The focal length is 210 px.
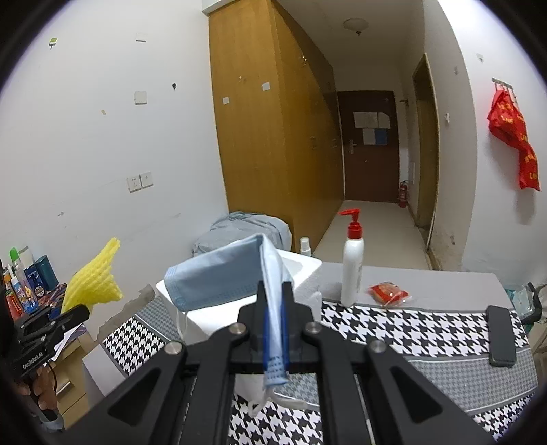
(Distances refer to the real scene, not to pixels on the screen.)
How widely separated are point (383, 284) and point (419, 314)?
0.369ft

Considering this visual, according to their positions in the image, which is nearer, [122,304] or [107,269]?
[107,269]

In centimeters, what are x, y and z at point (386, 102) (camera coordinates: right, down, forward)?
(194.3, -223.8, 270.8)

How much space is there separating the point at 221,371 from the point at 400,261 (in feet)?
6.991

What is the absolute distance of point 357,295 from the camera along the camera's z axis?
39.5 centimetres

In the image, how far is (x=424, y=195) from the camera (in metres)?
2.172

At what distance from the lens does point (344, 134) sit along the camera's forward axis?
3.314 metres

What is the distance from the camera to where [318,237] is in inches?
89.74

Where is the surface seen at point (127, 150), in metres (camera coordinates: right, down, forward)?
(-0.826, -0.463, 0.903)

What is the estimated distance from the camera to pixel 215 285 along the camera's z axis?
0.144 meters

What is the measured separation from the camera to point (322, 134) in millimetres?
2226

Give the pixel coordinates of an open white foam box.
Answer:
(305,270)

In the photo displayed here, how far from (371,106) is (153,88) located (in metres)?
3.384

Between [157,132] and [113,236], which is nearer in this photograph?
[113,236]

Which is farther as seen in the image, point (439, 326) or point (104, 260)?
point (439, 326)

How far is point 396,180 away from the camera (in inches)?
125.93

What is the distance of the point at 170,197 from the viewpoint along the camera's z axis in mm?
1235

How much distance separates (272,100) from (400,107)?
2848 millimetres
